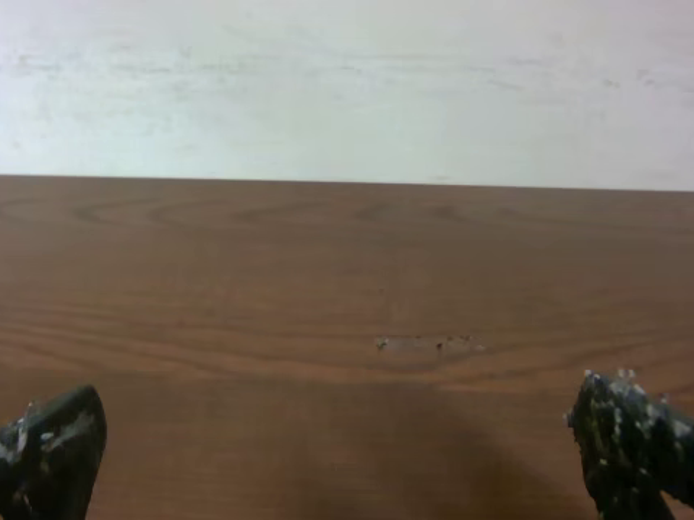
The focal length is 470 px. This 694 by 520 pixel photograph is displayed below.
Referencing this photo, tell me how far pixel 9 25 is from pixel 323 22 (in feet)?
1.22

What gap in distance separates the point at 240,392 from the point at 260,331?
6.3cm

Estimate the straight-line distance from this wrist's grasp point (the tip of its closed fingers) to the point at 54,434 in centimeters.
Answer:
5.0

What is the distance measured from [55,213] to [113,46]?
208 millimetres

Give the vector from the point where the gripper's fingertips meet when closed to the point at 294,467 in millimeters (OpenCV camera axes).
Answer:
(-26, 85, 173)

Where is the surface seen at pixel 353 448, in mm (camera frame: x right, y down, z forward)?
(4, 112, 280)

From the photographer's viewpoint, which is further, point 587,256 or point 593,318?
point 587,256

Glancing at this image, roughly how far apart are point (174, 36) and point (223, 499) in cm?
49.6

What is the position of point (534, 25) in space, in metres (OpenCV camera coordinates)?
(0.203, -0.256, 0.515)

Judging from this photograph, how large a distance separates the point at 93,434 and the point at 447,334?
30.6 centimetres

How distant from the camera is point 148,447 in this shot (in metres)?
0.28

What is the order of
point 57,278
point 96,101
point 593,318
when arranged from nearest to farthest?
point 593,318 < point 57,278 < point 96,101

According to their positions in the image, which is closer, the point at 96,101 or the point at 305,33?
the point at 305,33

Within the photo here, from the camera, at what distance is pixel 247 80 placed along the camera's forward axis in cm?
55.2

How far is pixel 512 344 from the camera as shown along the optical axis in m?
0.36

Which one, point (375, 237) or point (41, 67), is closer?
point (375, 237)

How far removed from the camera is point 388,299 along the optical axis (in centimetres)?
40.5

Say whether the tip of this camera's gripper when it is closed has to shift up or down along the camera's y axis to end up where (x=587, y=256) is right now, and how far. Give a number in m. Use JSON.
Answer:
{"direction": "up", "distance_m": 0.038}

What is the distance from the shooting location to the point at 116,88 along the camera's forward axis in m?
0.56

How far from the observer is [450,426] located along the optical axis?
0.29 m

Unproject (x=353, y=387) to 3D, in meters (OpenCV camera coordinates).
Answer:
(0.004, 0.087, 0.320)

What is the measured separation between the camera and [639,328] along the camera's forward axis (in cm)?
37.8

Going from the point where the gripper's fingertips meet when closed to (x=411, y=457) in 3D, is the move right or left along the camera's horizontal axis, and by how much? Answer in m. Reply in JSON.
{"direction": "right", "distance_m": 0.042}

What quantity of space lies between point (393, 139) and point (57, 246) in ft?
1.30

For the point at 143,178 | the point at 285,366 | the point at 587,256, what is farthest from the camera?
the point at 143,178

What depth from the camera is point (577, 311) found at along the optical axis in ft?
1.29

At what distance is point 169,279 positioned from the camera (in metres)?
0.42
